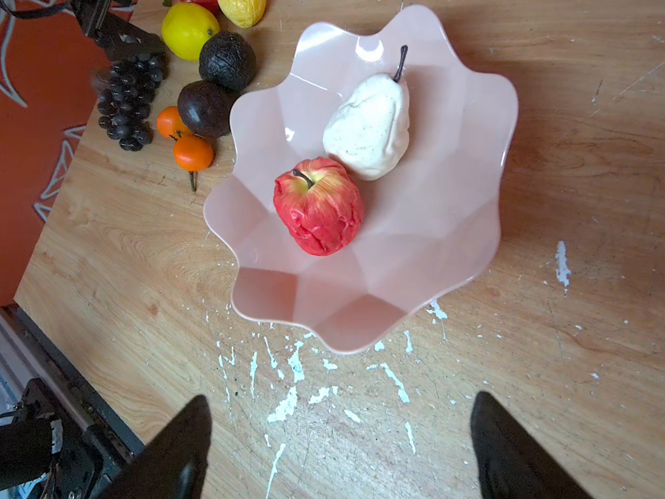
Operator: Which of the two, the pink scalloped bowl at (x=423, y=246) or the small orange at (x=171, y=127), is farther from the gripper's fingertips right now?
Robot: The small orange.
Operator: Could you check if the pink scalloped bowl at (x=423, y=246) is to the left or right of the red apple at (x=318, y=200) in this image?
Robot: Right.
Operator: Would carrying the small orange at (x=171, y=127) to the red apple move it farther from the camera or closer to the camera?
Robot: Closer.
